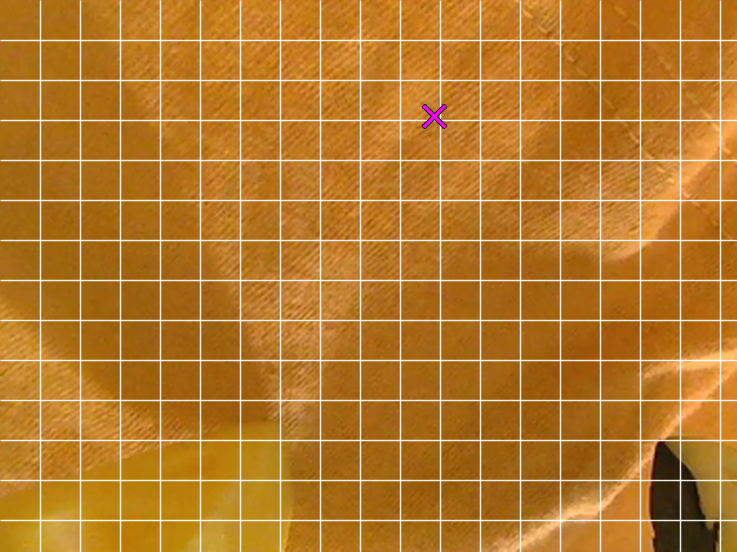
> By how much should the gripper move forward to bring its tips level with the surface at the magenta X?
Roughly 1 centimeter.
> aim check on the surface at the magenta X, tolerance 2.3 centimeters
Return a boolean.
False
